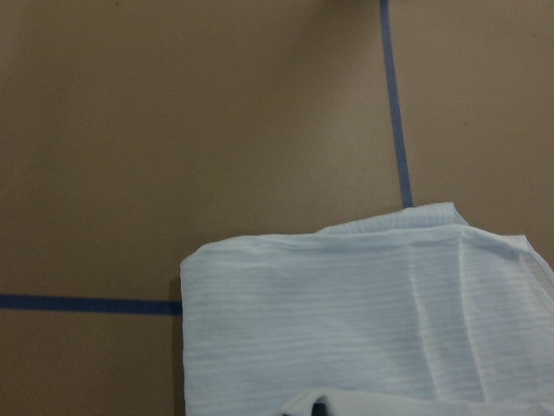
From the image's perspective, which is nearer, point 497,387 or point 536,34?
point 497,387

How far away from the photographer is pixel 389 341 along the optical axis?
12.14 inches

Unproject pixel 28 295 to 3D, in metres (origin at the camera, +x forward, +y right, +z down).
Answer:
(0.287, -0.179, 0.061)

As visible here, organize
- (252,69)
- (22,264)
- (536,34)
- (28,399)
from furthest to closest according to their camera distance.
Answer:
(536,34)
(252,69)
(22,264)
(28,399)

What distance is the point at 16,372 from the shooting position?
26.8cm

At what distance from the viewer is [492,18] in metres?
0.47

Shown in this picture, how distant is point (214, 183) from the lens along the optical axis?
340 millimetres

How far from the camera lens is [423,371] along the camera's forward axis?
30.4cm

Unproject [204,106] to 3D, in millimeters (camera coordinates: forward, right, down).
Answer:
(366, -66, -95)

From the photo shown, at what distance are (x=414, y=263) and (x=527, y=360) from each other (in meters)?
0.12

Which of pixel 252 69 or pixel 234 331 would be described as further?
pixel 252 69

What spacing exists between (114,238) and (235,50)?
0.21 meters

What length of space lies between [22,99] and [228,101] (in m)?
0.17

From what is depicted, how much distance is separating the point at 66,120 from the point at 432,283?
33.5 centimetres

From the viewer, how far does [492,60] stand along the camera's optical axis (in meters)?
0.44

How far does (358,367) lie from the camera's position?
11.71 inches

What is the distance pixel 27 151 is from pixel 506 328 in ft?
1.36

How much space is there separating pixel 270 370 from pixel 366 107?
255mm

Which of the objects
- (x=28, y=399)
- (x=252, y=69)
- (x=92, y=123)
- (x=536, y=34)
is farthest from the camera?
(x=536, y=34)

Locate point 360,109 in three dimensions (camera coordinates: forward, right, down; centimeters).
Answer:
(39.0, 8.0, -9.7)

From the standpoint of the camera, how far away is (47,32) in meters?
0.37

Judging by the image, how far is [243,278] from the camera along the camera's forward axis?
303mm

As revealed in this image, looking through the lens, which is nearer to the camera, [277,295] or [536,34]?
[277,295]
